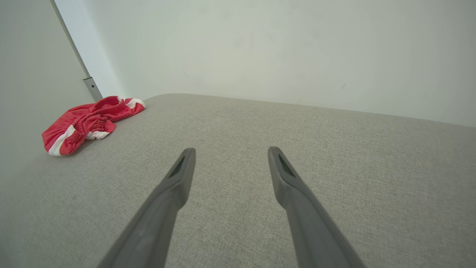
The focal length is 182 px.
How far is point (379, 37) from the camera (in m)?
0.403
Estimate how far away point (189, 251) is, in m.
0.171
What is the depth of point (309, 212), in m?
0.069
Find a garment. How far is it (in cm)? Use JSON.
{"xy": [87, 123], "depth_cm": 36.9}
